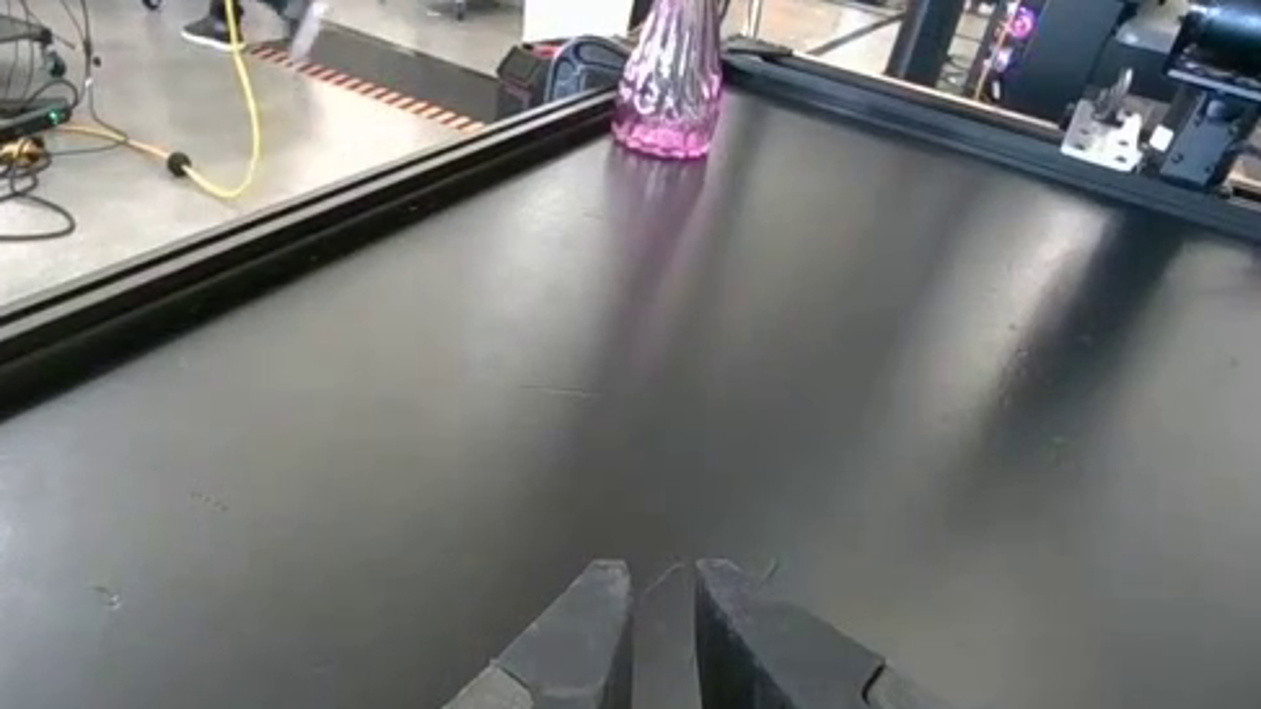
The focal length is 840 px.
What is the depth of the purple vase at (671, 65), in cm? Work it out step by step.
Actual size ≈ 5.6 cm
Edge pixels: (627, 65), (718, 65)
Apparent size = 718 − 627 = 91 px
Distance from the camera = focal length × actual size / apparent size = 840 × 5.6 / 91 = 51.7 cm
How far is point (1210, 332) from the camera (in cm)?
44.6
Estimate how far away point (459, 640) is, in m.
0.227
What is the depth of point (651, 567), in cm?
25.7
